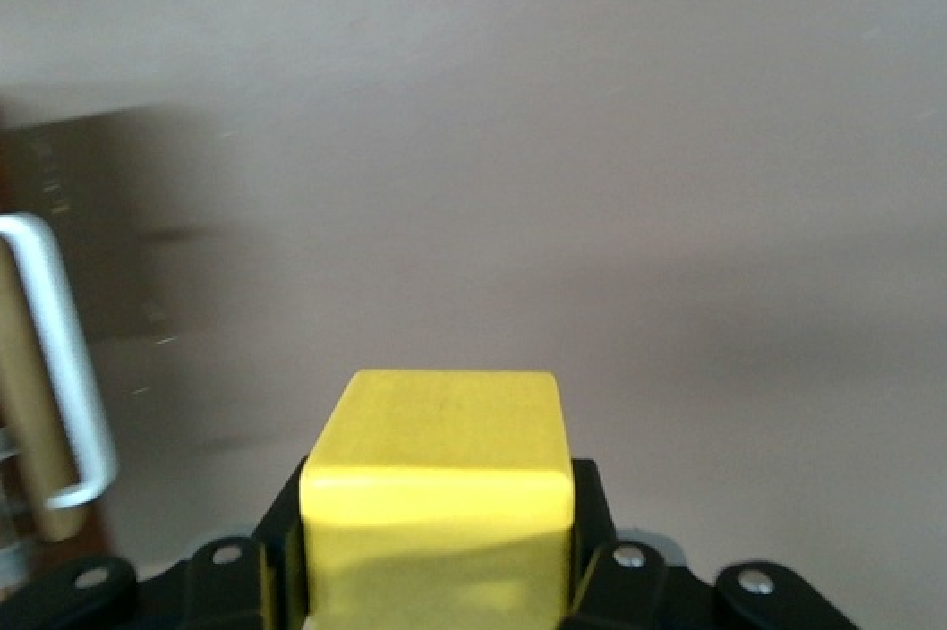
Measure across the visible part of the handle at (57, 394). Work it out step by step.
True size ≈ 15.9 cm
Edge pixels: (1, 214), (91, 500)
Apparent size = √((91 − 1)² + (500 − 214)²) = 300 px
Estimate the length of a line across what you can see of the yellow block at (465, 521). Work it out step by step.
True size ≈ 5.1 cm
Edge pixels: (303, 521), (571, 521)
Apparent size = 571 − 303 = 268 px
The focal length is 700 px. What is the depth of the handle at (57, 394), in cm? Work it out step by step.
Distance = focal length × true size ÷ apparent size = 700 × 15.9 ÷ 300 = 37.1 cm
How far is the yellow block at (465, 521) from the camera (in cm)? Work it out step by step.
Distance = focal length × true size ÷ apparent size = 700 × 5.1 ÷ 268 = 13.3 cm
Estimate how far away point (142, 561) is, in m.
0.563
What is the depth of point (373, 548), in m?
0.132
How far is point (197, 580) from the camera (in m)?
0.108
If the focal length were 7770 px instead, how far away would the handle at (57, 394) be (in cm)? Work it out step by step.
Distance = focal length × true size ÷ apparent size = 7770 × 15.9 ÷ 300 = 411.8 cm
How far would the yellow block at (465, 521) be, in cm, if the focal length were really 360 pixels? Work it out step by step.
Distance = focal length × true size ÷ apparent size = 360 × 5.1 ÷ 268 = 6.9 cm
